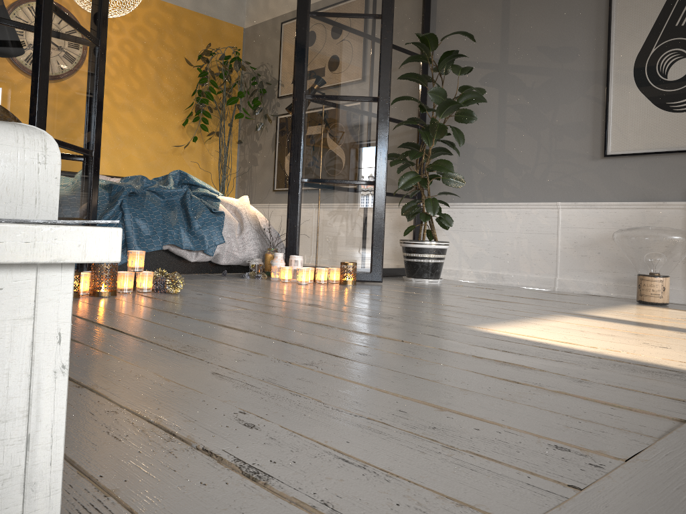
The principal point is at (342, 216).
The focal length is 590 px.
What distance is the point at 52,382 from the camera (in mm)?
409

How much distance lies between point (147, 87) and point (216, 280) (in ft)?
10.3

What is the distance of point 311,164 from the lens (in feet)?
12.8

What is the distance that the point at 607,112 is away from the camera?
12.5ft

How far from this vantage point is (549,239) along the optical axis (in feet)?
13.3

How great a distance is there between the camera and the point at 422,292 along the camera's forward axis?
3.46 meters

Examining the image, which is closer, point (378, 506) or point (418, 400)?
point (378, 506)

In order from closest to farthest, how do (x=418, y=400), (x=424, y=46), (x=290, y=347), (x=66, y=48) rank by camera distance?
1. (x=418, y=400)
2. (x=290, y=347)
3. (x=66, y=48)
4. (x=424, y=46)

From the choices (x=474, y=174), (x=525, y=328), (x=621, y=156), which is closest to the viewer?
(x=525, y=328)

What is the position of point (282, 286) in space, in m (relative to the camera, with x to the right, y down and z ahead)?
(-0.35, 0.40, 3.44)

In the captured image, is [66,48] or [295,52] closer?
[66,48]

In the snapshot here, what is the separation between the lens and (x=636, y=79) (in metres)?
3.69

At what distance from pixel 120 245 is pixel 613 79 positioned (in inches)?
156

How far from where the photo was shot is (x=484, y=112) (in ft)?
14.7

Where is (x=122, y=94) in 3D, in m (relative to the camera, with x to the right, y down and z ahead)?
(-2.16, -1.20, 5.81)

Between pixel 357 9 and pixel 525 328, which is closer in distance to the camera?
pixel 525 328

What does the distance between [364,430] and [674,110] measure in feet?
11.0

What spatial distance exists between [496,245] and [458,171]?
667 mm

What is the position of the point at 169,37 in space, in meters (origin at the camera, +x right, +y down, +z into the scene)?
(-1.80, -1.86, 6.15)

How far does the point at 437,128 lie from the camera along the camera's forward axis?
12.6ft

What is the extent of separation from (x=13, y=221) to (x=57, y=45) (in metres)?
2.50

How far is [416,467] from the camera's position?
2.74 ft

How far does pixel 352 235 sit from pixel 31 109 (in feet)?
6.83
